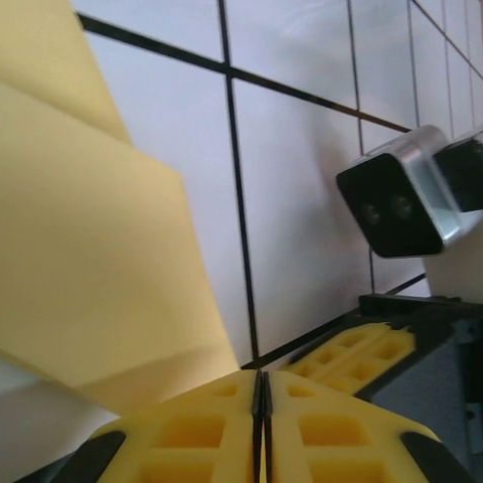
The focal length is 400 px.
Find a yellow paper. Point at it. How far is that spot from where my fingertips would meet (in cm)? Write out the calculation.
Where the fingertips would meet: at (263, 388), depth ≈ 9.4 cm
Yellow paper: at (70, 269), depth ≈ 8.9 cm
Ahead = object depth - fingertip depth = 8.9 - 9.4 = -0.5 cm
Right of the fingertips ≈ -4.3 cm
Down from the fingertips ≈ -2.8 cm
Distance = √(ahead² + right² + down²) = √((-0.5)² + (-4.3)² + (-2.8)²) = 5.2 cm
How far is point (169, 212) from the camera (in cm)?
11.1
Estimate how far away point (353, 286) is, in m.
0.197
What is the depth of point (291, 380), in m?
0.084
